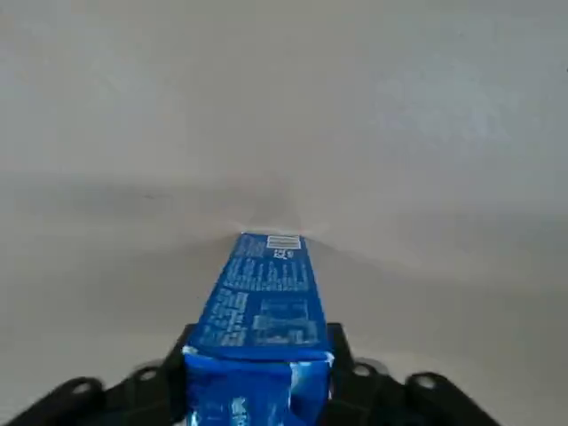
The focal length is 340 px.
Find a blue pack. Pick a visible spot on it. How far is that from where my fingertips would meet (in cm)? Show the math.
Where the fingertips would meet: at (266, 335), depth: about 15.6 cm
Blue pack: at (257, 352), depth: about 11.5 cm
Forward = object depth - fingertip depth = 11.5 - 15.6 = -4.1 cm
Right of the fingertips: about -0.1 cm
Down from the fingertips: about -0.8 cm
Straight-line distance = sqrt(forward^2 + right^2 + down^2) = sqrt((-4.1)^2 + (-0.1)^2 + (-0.8)^2) = 4.2 cm
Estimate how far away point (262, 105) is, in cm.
26.8
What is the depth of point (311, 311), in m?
0.145
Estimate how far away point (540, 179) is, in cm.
27.4
